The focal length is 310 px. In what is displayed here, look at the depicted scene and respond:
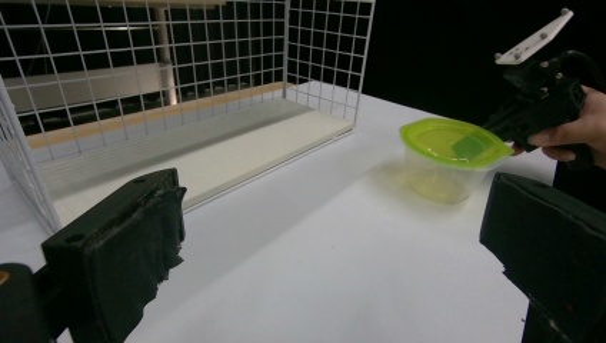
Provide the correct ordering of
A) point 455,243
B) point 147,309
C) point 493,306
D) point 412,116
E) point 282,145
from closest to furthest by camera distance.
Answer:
point 147,309
point 493,306
point 455,243
point 282,145
point 412,116

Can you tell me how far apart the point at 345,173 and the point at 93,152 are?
11.47 inches

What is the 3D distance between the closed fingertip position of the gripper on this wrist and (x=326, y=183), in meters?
0.25

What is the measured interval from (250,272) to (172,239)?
0.17m

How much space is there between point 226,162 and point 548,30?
37.4 centimetres

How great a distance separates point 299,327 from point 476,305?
134 mm

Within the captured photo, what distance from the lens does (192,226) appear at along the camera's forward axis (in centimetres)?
27.9

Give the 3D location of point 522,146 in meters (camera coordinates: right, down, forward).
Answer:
(0.268, -0.031, 0.376)

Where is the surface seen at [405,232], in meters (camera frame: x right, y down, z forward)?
(0.097, 0.058, 0.296)

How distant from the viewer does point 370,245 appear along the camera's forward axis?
0.28m

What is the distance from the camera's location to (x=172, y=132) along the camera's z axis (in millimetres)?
409

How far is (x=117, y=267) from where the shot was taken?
63mm

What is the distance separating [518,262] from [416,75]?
80.4 cm

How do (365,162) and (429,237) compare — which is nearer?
(429,237)

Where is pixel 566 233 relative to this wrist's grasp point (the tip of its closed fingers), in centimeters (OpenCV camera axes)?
(4.6, 0.6, -4.9)

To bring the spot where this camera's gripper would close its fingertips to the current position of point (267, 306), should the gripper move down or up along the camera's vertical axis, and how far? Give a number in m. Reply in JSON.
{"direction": "down", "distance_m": 0.086}

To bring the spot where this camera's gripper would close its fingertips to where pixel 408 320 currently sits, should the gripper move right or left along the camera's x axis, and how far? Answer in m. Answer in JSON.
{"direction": "right", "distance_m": 0.063}

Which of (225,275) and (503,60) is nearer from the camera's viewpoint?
(225,275)

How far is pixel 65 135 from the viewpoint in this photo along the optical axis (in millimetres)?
427

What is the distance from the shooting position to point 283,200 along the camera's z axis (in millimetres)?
324

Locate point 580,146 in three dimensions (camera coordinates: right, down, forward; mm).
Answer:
(317, -29, 351)

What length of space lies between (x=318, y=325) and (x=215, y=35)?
61.0cm

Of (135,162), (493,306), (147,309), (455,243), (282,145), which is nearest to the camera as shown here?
(147,309)

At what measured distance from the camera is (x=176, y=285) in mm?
224

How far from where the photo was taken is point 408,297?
23.0 cm

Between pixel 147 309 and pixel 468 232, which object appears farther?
pixel 468 232

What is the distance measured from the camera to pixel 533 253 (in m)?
0.07
